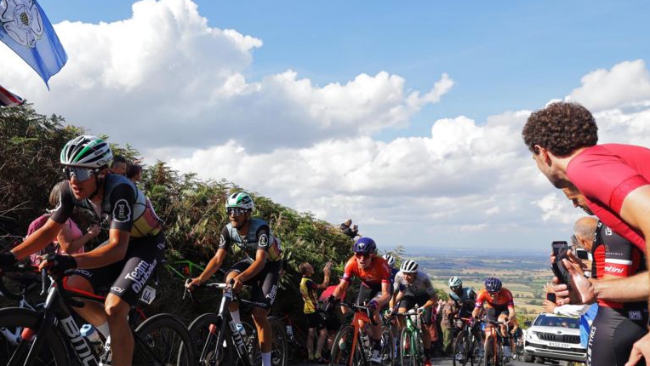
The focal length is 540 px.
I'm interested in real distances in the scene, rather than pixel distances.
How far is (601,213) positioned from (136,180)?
292 inches

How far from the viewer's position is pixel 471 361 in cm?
1172

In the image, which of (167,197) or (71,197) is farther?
(167,197)

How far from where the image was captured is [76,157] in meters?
3.84

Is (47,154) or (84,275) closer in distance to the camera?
(84,275)

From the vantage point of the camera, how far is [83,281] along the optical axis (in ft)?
13.6

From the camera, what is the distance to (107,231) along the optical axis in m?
8.87

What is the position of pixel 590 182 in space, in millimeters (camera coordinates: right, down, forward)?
(1084, 2, 2326)

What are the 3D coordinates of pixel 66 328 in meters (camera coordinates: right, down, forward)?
(-1.80, 1.02, 3.64)

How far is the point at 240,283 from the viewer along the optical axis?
5.97 metres

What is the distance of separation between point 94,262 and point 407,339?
278 inches

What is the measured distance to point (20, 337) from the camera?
131 inches

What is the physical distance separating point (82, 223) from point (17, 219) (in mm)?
986

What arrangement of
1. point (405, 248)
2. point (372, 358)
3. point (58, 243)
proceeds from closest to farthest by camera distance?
point (58, 243)
point (372, 358)
point (405, 248)

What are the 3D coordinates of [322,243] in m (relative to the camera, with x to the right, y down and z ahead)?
(-0.09, 1.55, 13.76)

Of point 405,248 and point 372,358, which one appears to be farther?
point 405,248

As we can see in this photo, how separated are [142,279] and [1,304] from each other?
11.0 ft

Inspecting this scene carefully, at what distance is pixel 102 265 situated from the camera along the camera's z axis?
142 inches

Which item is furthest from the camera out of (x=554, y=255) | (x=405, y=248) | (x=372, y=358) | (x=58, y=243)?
(x=405, y=248)

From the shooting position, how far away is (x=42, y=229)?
3.92 m

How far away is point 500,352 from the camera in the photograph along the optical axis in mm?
10790

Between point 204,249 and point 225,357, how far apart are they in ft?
15.5

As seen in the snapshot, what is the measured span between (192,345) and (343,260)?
990 cm
